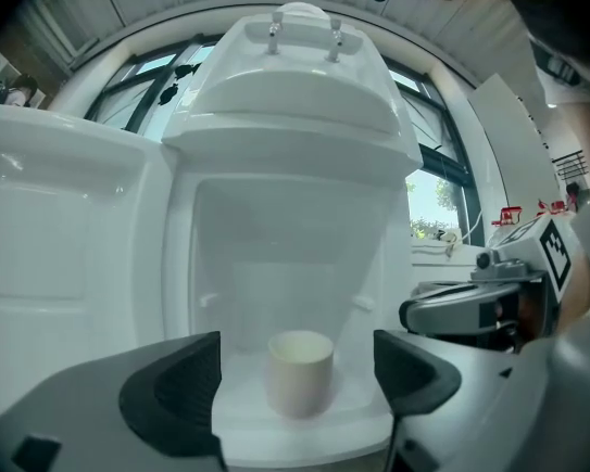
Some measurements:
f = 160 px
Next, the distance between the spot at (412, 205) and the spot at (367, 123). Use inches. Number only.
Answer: 42.2
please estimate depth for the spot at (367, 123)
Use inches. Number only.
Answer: 5.9
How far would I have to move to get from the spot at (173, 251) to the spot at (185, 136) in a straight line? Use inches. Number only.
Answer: 4.7
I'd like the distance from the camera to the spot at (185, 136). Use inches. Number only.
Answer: 5.5
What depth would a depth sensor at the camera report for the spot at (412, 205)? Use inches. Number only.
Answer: 37.5
